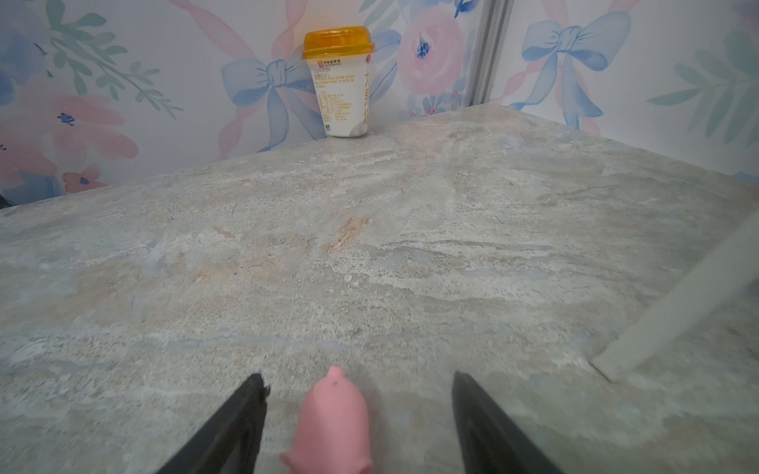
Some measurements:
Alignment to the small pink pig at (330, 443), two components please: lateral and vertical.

For the TCP to aim directly at the small pink pig at (330, 443), the required in-plane correction is 1.2 centimeters left and 2.0 centimeters down.

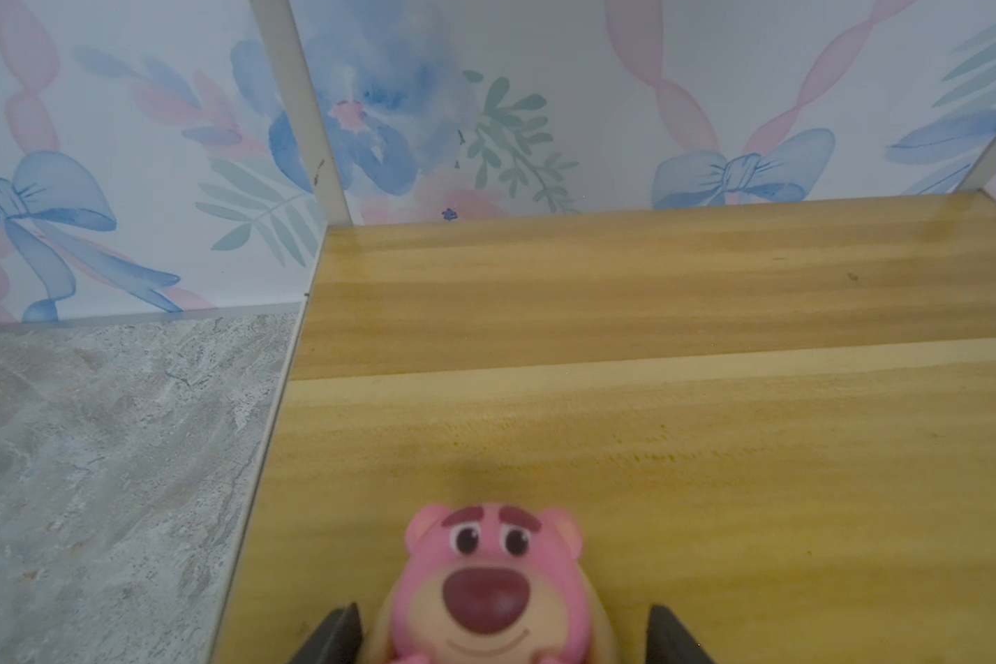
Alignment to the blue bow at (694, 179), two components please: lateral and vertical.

For the TCP to aim directly at the blue bow at (694, 179), the required in-plane correction is 15.9 centimeters right and 3.8 centimeters up.

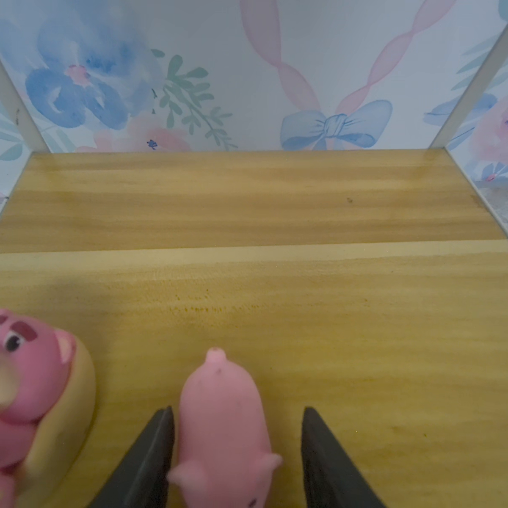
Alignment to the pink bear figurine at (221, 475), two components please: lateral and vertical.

For the TCP to aim directly at the pink bear figurine at (221, 475), the required in-plane correction is 0.4 centimeters left and 0.0 centimeters down.

